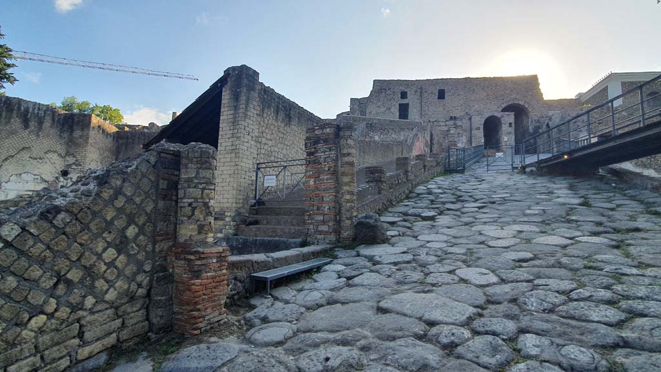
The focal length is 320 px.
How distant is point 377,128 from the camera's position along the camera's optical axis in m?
19.3

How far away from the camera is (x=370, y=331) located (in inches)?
100

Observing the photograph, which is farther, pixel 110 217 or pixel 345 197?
pixel 345 197

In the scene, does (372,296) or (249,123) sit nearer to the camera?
(372,296)

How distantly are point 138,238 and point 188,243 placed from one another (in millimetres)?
401

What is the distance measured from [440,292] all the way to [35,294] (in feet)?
10.8

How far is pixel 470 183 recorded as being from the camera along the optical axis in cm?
1120

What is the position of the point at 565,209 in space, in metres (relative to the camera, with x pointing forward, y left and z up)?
(6.68, -4.90, -0.49)

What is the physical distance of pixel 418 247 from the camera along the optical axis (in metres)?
5.18

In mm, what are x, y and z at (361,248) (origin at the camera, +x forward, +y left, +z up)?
(5422, -530, -1066)

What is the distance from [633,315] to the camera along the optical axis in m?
2.44

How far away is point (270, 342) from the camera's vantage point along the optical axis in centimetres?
252

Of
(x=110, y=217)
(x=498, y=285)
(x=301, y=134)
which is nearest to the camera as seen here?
(x=110, y=217)

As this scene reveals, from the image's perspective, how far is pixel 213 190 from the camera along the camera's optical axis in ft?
10.3

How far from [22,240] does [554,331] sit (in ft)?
11.9

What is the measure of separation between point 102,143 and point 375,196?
16.5 m

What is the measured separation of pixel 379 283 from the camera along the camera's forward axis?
12.2 ft

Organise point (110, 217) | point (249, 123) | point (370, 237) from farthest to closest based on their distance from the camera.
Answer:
point (249, 123), point (370, 237), point (110, 217)

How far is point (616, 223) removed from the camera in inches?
215

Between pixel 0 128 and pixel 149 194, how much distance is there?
17196mm

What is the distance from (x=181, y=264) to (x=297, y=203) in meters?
5.34

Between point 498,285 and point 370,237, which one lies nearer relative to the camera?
point 498,285

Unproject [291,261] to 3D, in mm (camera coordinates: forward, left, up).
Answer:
(4539, 554, -1075)
